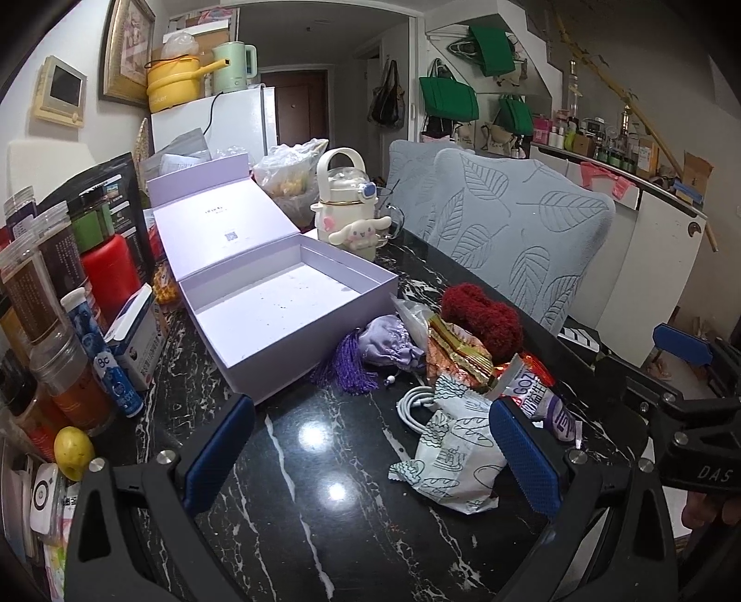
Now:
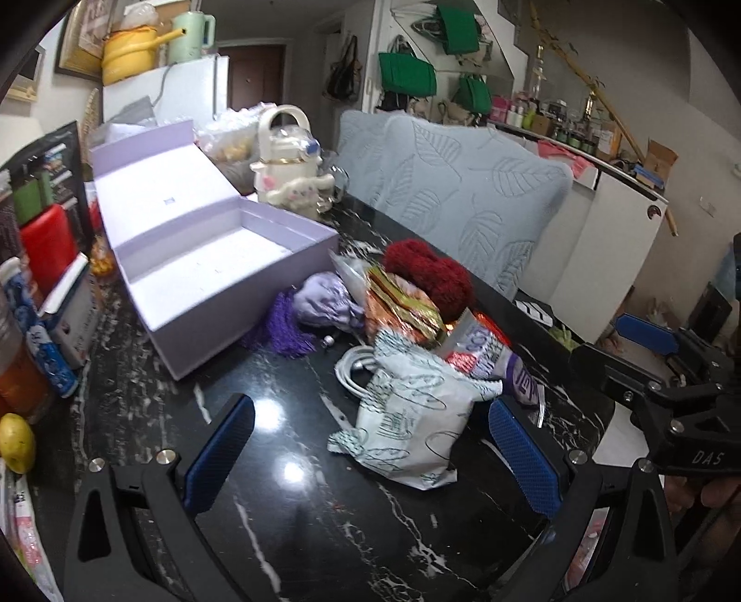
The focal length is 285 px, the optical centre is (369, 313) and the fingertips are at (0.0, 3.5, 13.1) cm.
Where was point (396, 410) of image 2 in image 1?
[451, 447]
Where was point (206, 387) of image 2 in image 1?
[275, 418]
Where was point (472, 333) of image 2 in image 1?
[520, 377]
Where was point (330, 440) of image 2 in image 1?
[390, 469]
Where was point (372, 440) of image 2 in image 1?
[428, 470]
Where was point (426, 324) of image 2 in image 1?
[479, 370]
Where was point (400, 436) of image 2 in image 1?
[453, 468]
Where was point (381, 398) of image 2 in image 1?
[438, 435]
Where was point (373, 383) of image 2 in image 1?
[431, 422]
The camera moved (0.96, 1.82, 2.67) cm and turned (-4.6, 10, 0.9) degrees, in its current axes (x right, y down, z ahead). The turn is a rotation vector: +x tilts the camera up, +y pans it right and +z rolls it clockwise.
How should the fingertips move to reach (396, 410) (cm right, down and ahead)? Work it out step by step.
Match in image 1: (451, 447)
Lens distortion: too large to triangulate
Depth ≈ 16.0 cm
Right of the camera ≈ 1.6 cm
Down from the camera ≈ 5.7 cm
From the fingertips = (right, down, depth) - fingertips = (1.6, 5.7, 16.0) - (0.0, 3.5, 13.1) = (1.6, 2.2, 2.9) cm
Between the fingers? no
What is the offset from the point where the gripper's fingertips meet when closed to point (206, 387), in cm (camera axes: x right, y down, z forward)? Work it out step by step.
Match in image 1: (275, 418)
Lens distortion: too large to triangulate
Depth ≈ 20.6 cm
Right of the camera ≈ -13.7 cm
Down from the camera ≈ 6.2 cm
From the fingertips = (right, down, depth) - fingertips = (-13.7, 6.2, 20.6) - (0.0, 3.5, 13.1) = (-13.7, 2.7, 7.5) cm
Between the fingers? no
